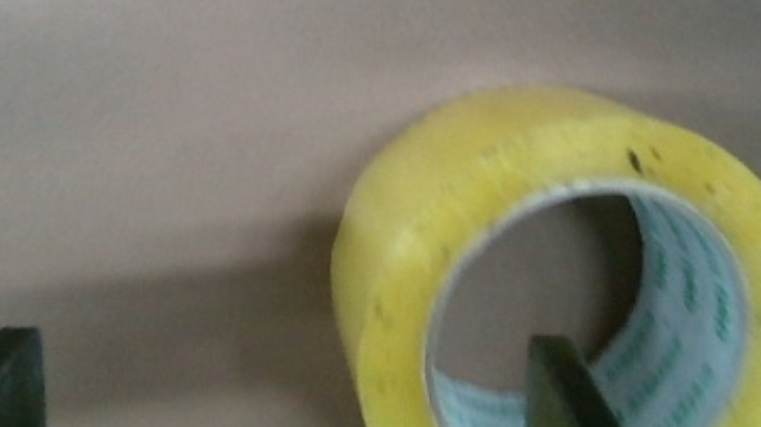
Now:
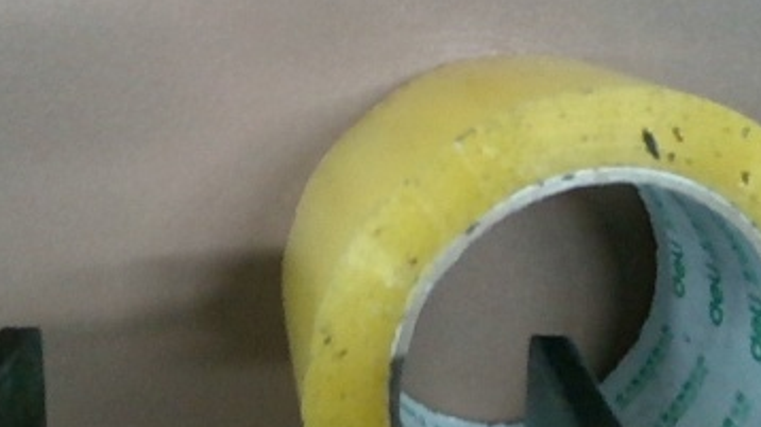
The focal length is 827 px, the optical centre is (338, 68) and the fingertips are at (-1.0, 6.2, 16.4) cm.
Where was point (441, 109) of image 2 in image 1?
[467, 130]
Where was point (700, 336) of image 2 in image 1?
[676, 320]
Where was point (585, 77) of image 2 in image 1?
[583, 106]
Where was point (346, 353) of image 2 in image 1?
[392, 323]
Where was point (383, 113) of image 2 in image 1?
[419, 131]
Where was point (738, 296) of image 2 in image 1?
[707, 287]
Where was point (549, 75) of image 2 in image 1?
[554, 104]
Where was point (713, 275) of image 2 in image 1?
[687, 269]
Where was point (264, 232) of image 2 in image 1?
[317, 223]
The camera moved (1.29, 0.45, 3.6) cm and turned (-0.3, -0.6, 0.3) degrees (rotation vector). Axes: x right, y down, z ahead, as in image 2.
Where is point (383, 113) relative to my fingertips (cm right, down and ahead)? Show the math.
Same point in image 1: (419, 131)
Lens distortion: small
With the camera's turn undone = (419, 131) rotated by (0.3, 0.6, -0.3) degrees = (428, 126)
Shift in x = 428 - 383 = 45 px
Pixels from centre = 428 - 338 = 90 px
Depth = (focal length * move right - pixels from centre * move ahead) / shift = (827 * 1.29 - 90 * 3.6) / 45 = (1066.83 - 324) / 45 = 742.83 / 45 = 16.5 cm
Right of the camera = (x - centre x) * depth / focal length = (383 - 338) * 16.5 / 827 = 0.9 cm
Down from the camera = (y - centre y) * depth / focal length = (113 - 68) * 16.5 / 827 = 0.9 cm
From the fingertips = (right, down, depth) - fingertips = (0.9, 0.9, 16.5) - (-1.0, 6.2, 16.4) = (1.9, -5.3, 0.1) cm
Would the fingertips close on that exact spot? no
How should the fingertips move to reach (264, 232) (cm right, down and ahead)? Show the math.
Same point in image 1: (317, 223)
Lens distortion: small
With the camera's turn undone = (317, 223) rotated by (0.3, 0.6, -0.3) degrees = (326, 219)
Shift in x = 326 - 264 = 62 px
Pixels from centre = 326 - 338 = -12 px
Depth = (focal length * move right - pixels from centre * move ahead) / shift = (827 * 1.29 - (-12) * 3.6) / 62 = (1066.83 - (-43.2)) / 62 = 1110.03 / 62 = 17.9 cm
Right of the camera = (x - centre x) * depth / focal length = (264 - 338) * 17.9 / 827 = -1.6 cm
Down from the camera = (y - centre y) * depth / focal length = (232 - 68) * 17.9 / 827 = 3.5 cm
From the fingertips = (right, down, depth) - fingertips = (-1.6, 3.5, 17.9) - (-1.0, 6.2, 16.4) = (-0.6, -2.7, 1.5) cm
Would the fingertips close on that exact spot? no
